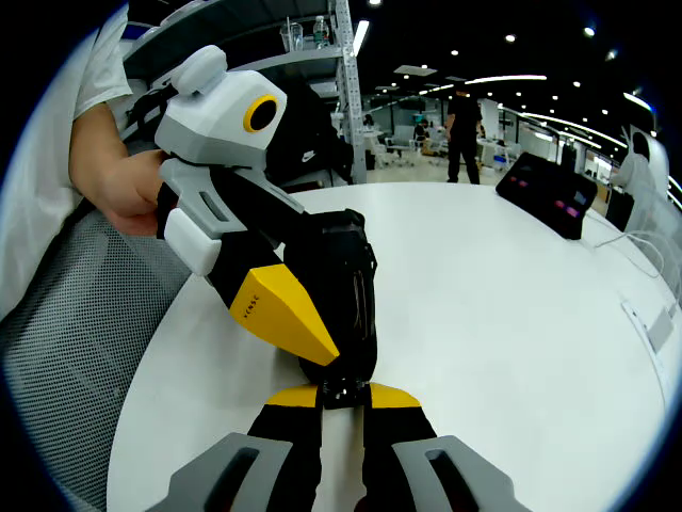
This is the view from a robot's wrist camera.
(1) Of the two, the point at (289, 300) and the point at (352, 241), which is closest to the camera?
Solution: The point at (289, 300)
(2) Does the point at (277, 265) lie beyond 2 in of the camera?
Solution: Yes
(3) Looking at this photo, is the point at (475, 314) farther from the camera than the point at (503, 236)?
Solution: No
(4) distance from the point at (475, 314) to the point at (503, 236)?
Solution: 7.0 in
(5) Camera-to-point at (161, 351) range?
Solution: 6.1 in
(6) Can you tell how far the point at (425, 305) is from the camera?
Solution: 7.3 in
